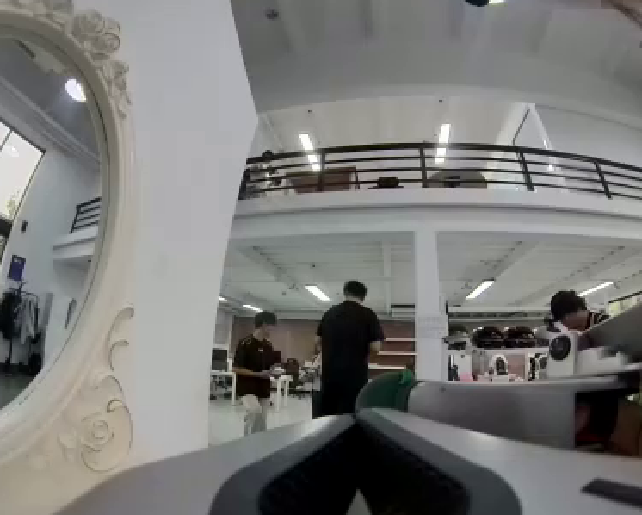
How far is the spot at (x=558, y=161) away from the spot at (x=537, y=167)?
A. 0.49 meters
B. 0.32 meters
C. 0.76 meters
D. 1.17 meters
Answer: B. 0.32 meters
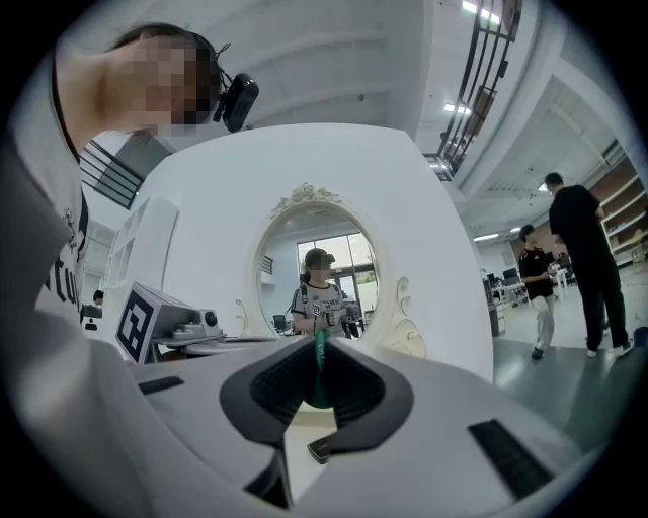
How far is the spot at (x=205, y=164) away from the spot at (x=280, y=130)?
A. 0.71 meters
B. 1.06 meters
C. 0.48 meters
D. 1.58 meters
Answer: A. 0.71 meters
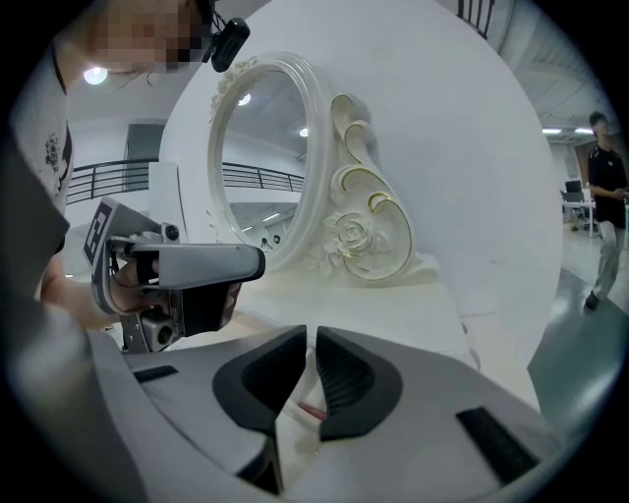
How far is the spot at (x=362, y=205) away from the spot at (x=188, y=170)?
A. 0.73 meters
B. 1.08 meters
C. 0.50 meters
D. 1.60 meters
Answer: B. 1.08 meters
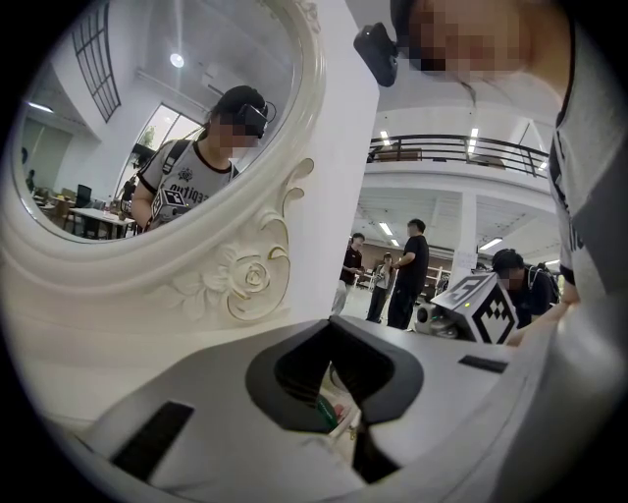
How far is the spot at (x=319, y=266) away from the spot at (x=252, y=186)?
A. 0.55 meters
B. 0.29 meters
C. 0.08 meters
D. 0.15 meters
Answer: B. 0.29 meters
